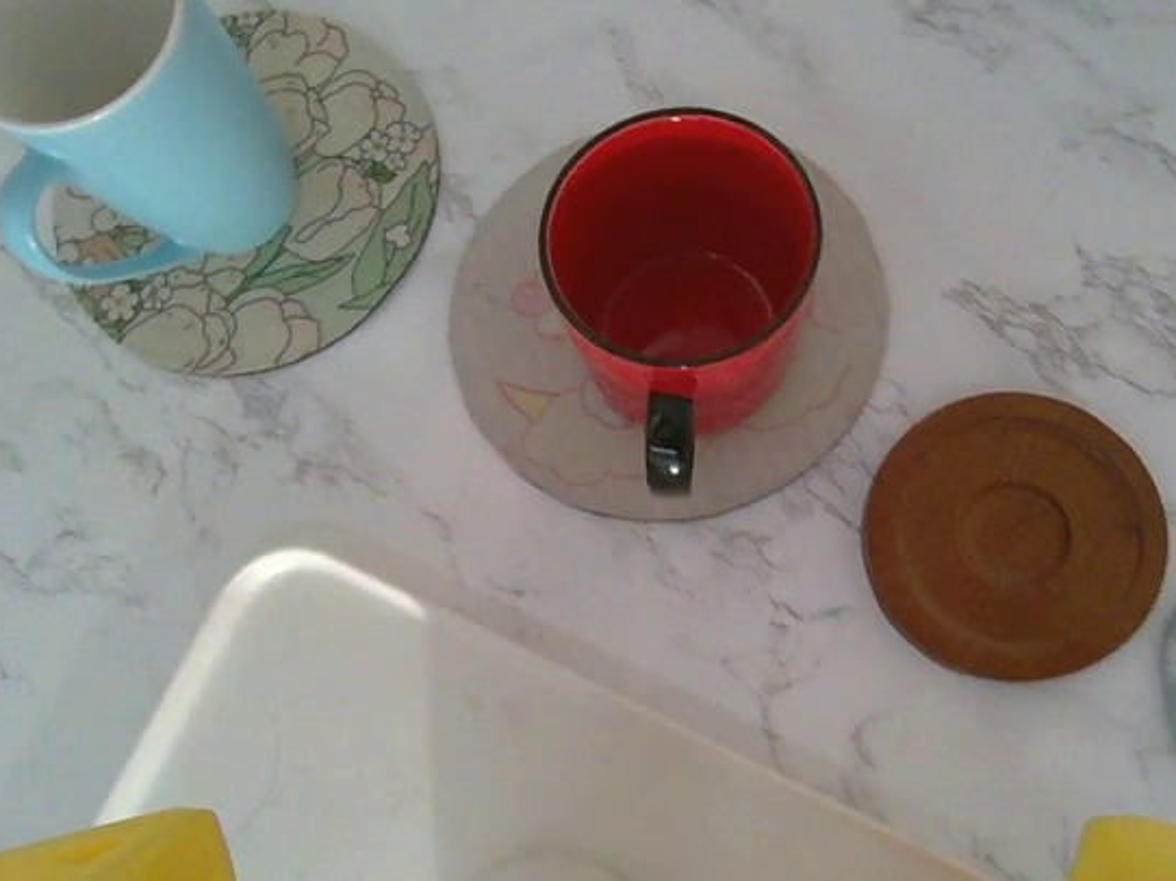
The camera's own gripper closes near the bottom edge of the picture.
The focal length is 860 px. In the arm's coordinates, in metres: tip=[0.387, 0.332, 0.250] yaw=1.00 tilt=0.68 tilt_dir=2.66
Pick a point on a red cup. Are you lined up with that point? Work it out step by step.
Red cup: at (682, 218)
Spot straight below the gripper: (698, 776)
Gap right in the image ≈ -0.003 m
Gap up in the image ≈ 0.201 m
Image right, in the arm's axes = (cos(yaw), sin(yaw)) = (cos(1.00), sin(1.00)) = (0.540, 0.841)
Image up, in the arm's axes = (-sin(yaw), cos(yaw)) = (-0.841, 0.540)
Move = gap right * image right + gap up * image up = -0.003 * (0.540, 0.841) + 0.201 * (-0.841, 0.540) = (-0.171, 0.106) m
Target = tip + move = (0.387, 0.332) + (-0.171, 0.106) = (0.216, 0.438) m
Distance to move = sqrt((-0.171)^2 + 0.106^2) = 0.201 m
Lined up (within 0.02 m)? 0.201 >= 0.02, so no
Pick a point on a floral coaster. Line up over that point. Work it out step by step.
Floral coaster: at (263, 309)
Spot straight below the gripper: (698, 776)
Gap right in the image ≈ -0.187 m
Gap up in the image ≈ 0.193 m
Image right, in the arm's axes = (cos(yaw), sin(yaw)) = (cos(1.00), sin(1.00)) = (0.540, 0.841)
Image up, in the arm's axes = (-sin(yaw), cos(yaw)) = (-0.841, 0.540)
Move = gap right * image right + gap up * image up = -0.187 * (0.540, 0.841) + 0.193 * (-0.841, 0.540) = (-0.263, -0.053) m
Target = tip + move = (0.387, 0.332) + (-0.263, -0.053) = (0.124, 0.279) m
Distance to move = sqrt((-0.263)^2 + (-0.053)^2) = 0.268 m
Already lined up (within 0.02 m)? 0.268 >= 0.02, so no
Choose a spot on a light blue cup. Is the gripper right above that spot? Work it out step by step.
Light blue cup: at (133, 98)
Spot straight below the gripper: (698, 776)
Gap right in the image ≈ -0.177 m
Gap up in the image ≈ 0.211 m
Image right, in the arm's axes = (cos(yaw), sin(yaw)) = (cos(1.00), sin(1.00)) = (0.540, 0.841)
Image up, in the arm's axes = (-sin(yaw), cos(yaw)) = (-0.841, 0.540)
Move = gap right * image right + gap up * image up = -0.177 * (0.540, 0.841) + 0.211 * (-0.841, 0.540) = (-0.273, -0.035) m
Target = tip + move = (0.387, 0.332) + (-0.273, -0.035) = (0.114, 0.297) m
Distance to move = sqrt((-0.273)^2 + (-0.035)^2) = 0.275 m
Lined up (within 0.02 m)? 0.275 >= 0.02, so no
